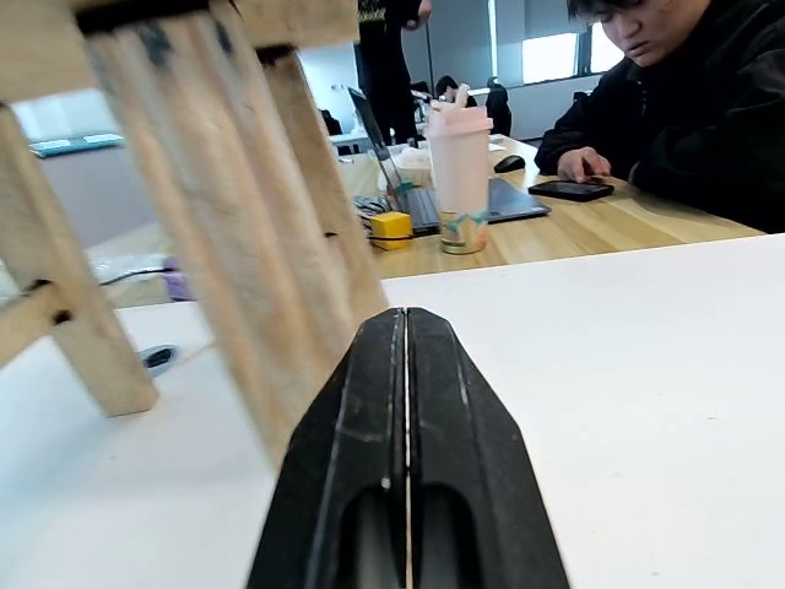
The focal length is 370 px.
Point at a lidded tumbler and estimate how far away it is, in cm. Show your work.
Position in the image: (461, 176)
Edge pixels: (432, 169), (488, 169)
Apparent size = 488 - 432 = 56 px
True size: about 7.6 cm
Depth = focal length * true size / apparent size = 370 * 7.6 / 56 = 50.2 cm
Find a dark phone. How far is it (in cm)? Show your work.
Position in the image: (574, 188)
Edge pixels: (530, 188), (610, 194)
Apparent size = sqrt((610 - 530)^2 + (194 - 188)^2) = 80 px
True size: about 15.3 cm
Depth = focal length * true size / apparent size = 370 * 15.3 / 80 = 70.8 cm
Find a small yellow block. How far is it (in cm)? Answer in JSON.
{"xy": [393, 227], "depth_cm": 57.8}
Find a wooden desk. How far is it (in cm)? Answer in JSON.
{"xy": [650, 227], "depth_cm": 51.4}
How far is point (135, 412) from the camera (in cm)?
29.4
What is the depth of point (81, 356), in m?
0.262
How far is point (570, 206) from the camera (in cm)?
66.5
